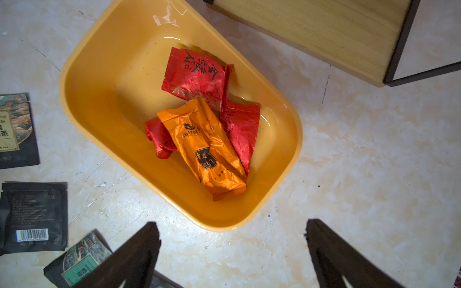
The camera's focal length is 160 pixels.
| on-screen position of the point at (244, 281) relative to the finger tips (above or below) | below |
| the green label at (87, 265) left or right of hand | left |
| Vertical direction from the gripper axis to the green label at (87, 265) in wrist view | down |
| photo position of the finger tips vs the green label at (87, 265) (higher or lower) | higher |
